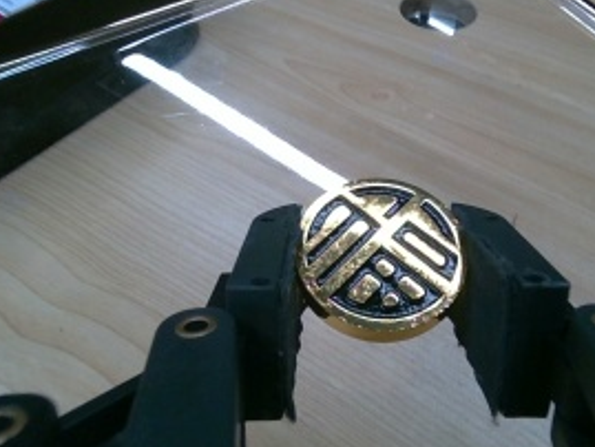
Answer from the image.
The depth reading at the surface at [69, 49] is 22.8 cm.
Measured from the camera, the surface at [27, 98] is 22.3 cm away.
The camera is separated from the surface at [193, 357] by 6.3 cm.
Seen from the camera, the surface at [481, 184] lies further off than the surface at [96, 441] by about 15.0 cm.
